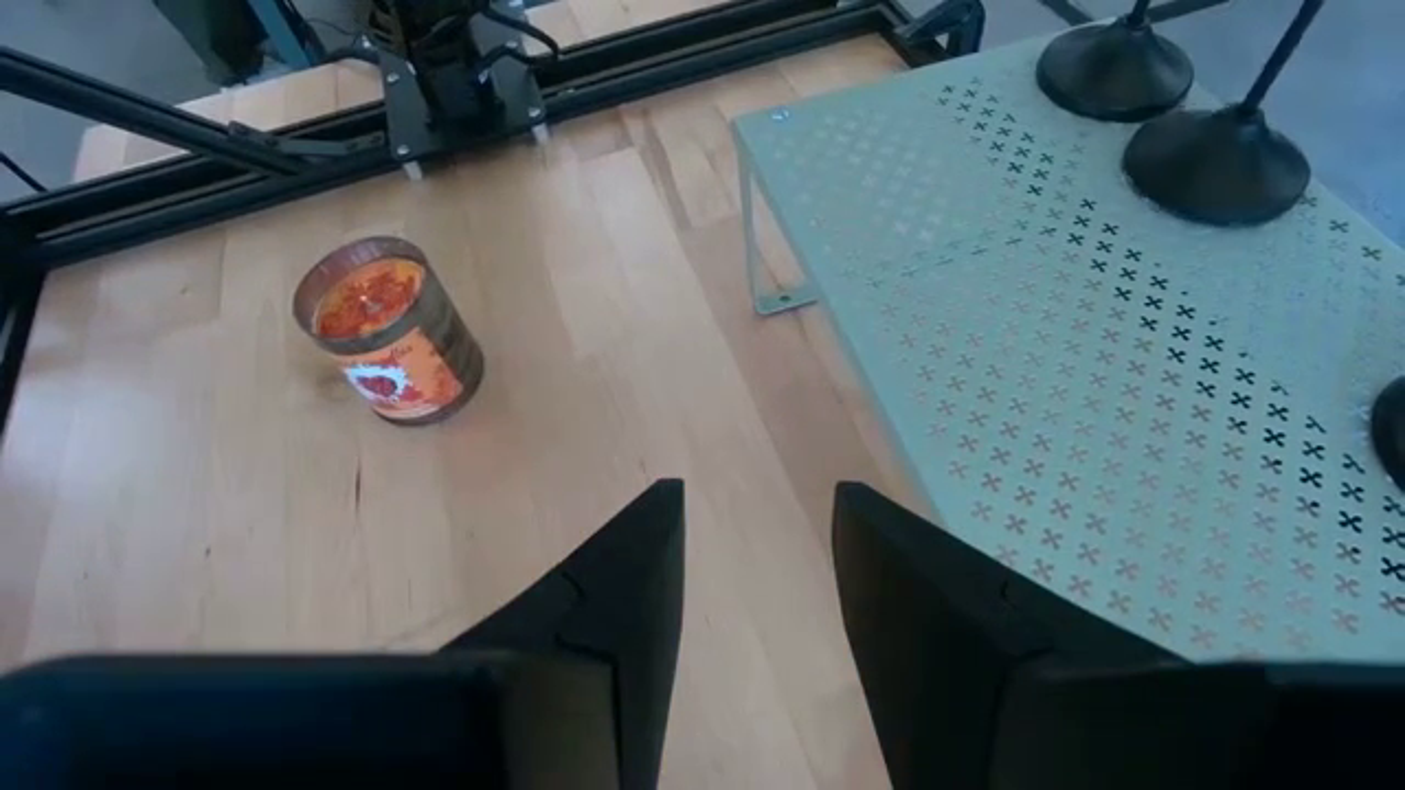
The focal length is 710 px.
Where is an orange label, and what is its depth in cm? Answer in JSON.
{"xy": [402, 380], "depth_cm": 40.3}
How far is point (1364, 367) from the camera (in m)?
0.25
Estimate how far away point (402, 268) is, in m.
0.40
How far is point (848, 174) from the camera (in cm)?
33.0
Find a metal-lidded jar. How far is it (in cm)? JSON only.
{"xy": [374, 308], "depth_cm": 38.5}
